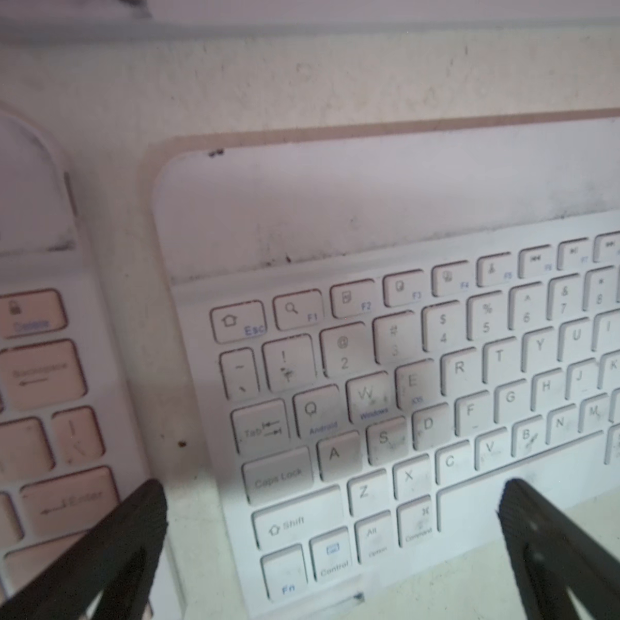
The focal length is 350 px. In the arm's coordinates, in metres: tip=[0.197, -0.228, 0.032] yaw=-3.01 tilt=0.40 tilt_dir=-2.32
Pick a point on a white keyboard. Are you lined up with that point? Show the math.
White keyboard: pixel (404, 375)
Going straight down, the gripper lands at: (310, 451)
Gap right in the image ≈ 0.034 m
Gap up in the image ≈ 0.021 m
Image right, in the arm's axes = (cos(yaw), sin(yaw)) = (cos(-3.01), sin(-3.01)) = (-0.991, -0.131)
Image up, in the arm's axes = (-sin(yaw), cos(yaw)) = (0.131, -0.991)
Move = gap right × image right + gap up × image up = 0.034 × (-0.991, -0.131) + 0.021 × (0.131, -0.991) = (-0.031, -0.025) m
Goal = tip + move = (0.197, -0.228) + (-0.031, -0.025) = (0.166, -0.253) m
Length of the move = √((-0.031)² + (-0.025)²) = 0.040 m
Lined up (within 0.02 m)? 0.040 ≥ 0.02, so no
